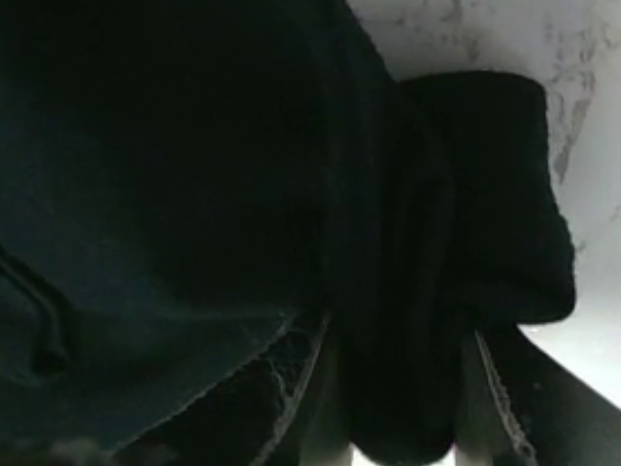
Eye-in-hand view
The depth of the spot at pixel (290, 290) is 14.8 cm.
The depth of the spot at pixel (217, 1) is 13.2 cm.
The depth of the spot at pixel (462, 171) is 12.9 cm.
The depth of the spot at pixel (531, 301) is 12.7 cm.
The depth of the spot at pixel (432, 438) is 13.9 cm.
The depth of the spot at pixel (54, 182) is 15.2 cm.
